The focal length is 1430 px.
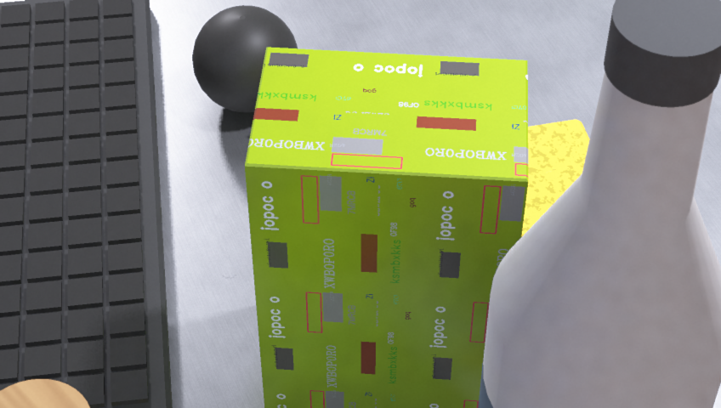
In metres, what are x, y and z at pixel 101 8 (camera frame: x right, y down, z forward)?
(-0.147, -0.111, 0.813)

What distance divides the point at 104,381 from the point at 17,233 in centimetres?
10.1

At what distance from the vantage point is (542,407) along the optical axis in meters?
0.43

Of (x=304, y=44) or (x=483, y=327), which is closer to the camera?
(x=483, y=327)

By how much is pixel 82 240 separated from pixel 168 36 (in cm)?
17.4

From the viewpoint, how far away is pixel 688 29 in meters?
0.36

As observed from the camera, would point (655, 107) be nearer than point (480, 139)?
Yes

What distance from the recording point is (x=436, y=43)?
0.81 meters

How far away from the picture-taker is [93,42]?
788 mm

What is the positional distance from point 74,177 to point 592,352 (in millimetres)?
374

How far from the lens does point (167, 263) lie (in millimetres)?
701

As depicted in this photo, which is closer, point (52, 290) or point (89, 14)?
point (52, 290)

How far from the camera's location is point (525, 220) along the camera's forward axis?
2.250 ft

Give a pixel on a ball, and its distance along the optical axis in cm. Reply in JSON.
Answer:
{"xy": [237, 53], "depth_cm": 73.3}

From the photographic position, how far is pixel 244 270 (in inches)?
27.47

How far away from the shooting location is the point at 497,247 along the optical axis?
54.7cm

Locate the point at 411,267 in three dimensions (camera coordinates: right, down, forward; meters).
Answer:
(0.020, 0.025, 0.559)

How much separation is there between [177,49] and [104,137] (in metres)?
0.09
